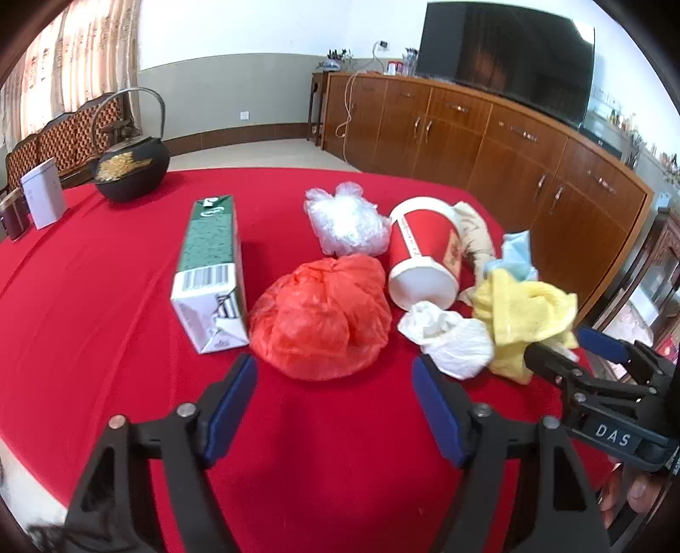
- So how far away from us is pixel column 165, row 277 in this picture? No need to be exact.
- Depth: 20 centimetres.
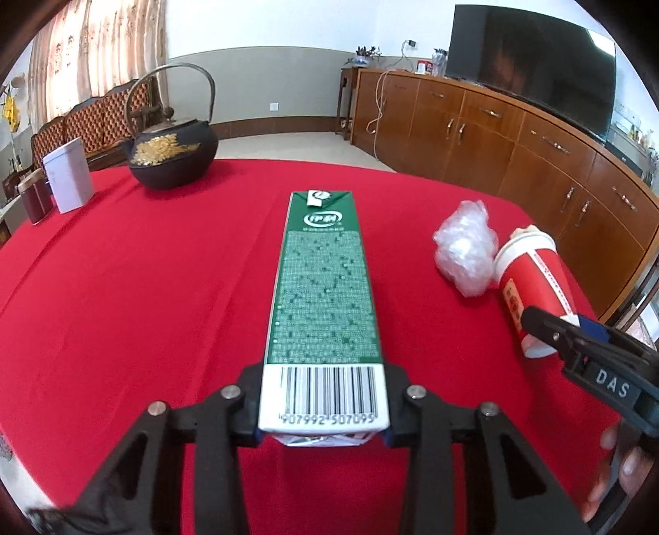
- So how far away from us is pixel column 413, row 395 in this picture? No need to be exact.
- Depth: 7 centimetres.
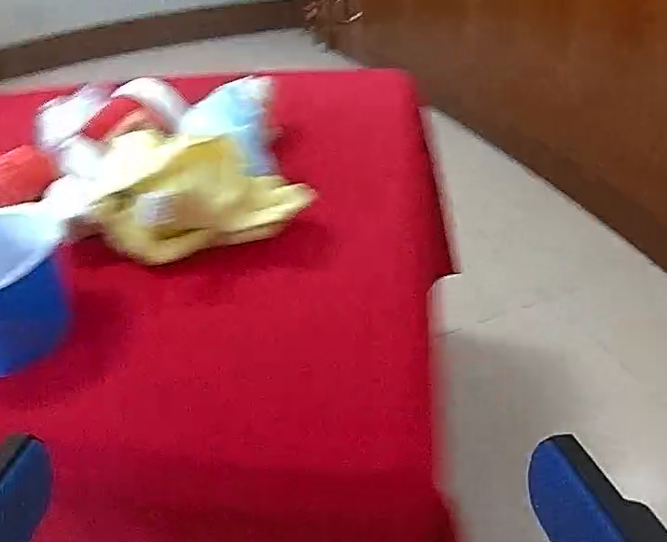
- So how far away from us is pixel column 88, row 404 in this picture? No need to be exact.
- Depth: 22 centimetres.
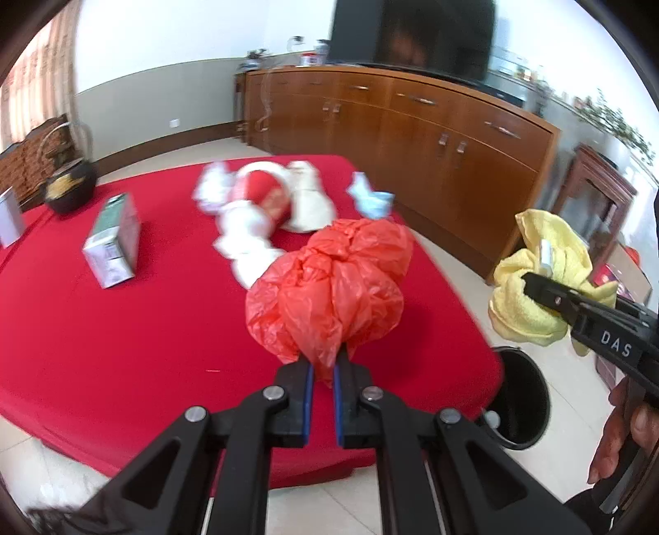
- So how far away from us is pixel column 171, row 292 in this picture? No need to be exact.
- Depth: 20 centimetres.
